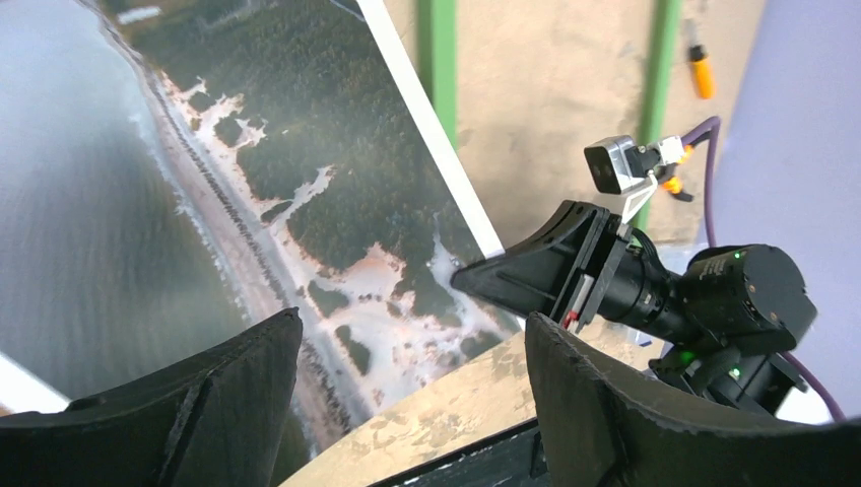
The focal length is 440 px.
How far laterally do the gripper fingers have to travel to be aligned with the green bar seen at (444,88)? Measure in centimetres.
right by 1.4 cm
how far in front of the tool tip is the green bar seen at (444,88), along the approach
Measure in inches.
8.5 in
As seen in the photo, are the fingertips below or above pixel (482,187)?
below
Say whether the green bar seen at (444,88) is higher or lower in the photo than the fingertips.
higher
